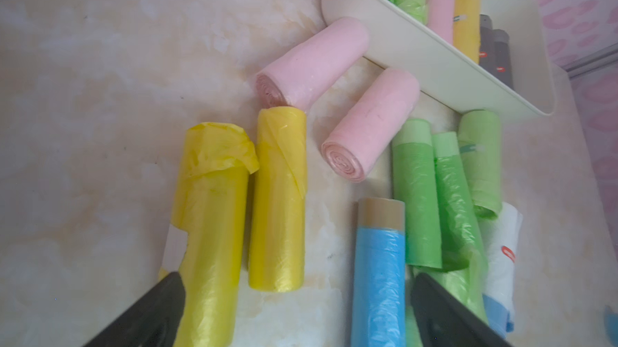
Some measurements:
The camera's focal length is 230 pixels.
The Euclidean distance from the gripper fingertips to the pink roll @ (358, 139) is 143 millimeters.
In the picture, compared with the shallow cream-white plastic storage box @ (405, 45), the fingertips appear lower.
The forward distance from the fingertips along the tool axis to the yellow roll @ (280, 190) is 80 millimeters.
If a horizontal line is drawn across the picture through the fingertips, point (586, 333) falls below it.
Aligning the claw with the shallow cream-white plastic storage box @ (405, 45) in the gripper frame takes 122 millimeters right and 71 millimeters up.
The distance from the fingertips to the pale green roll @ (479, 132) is 328 millimeters.
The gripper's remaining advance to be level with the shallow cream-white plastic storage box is 223 millimeters.
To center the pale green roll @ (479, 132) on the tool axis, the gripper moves 240 millimeters right and 28 millimeters down.
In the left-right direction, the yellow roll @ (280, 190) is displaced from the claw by 13 millimeters left.
